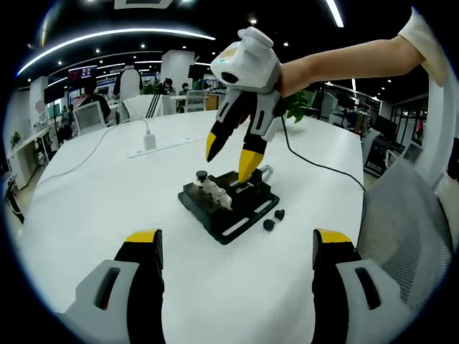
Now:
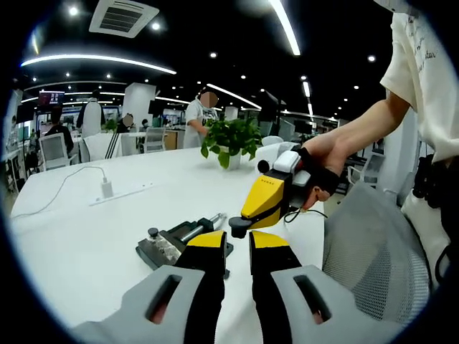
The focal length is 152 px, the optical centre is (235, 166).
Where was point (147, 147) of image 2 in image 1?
[187, 109]
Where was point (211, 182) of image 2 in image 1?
hidden
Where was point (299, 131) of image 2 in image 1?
[342, 105]
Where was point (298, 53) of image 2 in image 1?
[341, 24]
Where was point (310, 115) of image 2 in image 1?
[353, 90]
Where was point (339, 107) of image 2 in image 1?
[382, 88]
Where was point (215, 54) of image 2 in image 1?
[255, 20]
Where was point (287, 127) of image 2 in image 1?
[330, 99]
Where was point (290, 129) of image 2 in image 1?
[333, 102]
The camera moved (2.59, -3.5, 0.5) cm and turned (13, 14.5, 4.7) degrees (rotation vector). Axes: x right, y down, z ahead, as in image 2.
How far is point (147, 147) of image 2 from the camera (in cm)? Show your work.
Same point in image 1: (187, 109)
Lens distortion: too large to triangulate
Depth by eye ≈ 284.9 cm
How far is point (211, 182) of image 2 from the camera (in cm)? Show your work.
Same point in image 1: hidden, so can't triangulate
Depth by eye ≈ 63.0 cm
